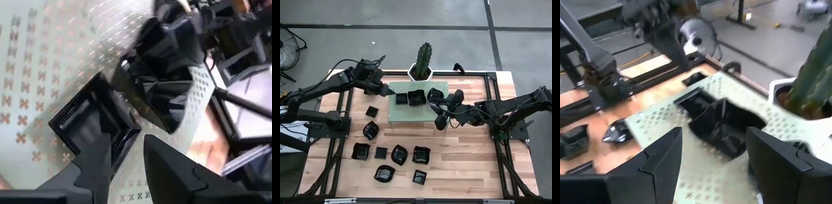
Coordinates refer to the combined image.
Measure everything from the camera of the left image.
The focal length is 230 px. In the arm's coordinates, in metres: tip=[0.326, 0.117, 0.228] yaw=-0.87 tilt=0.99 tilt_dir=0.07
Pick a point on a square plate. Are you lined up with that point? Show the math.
Square plate: pixel (88, 115)
Spot straight below the gripper: (61, 161)
Offset right in the picture ≈ 0.011 m
Offset up in the picture ≈ 0.034 m
Picture right, in the arm's axes = (cos(yaw), sin(yaw)) = (cos(-0.87), sin(-0.87)) = (0.645, -0.764)
Picture up, in the arm's axes = (-sin(yaw), cos(yaw)) = (0.764, 0.645)
Move = offset right * picture right + offset up * picture up = 0.011 * (0.645, -0.764) + 0.034 * (0.764, 0.645) = (0.033, 0.014) m
New position = tip + move = (0.326, 0.117) + (0.033, 0.014) = (0.359, 0.131) m
Distance to move = sqrt(0.033^2 + 0.014^2) = 0.036 m
Lined up (within 0.02 m)? 0.036 >= 0.02, so no
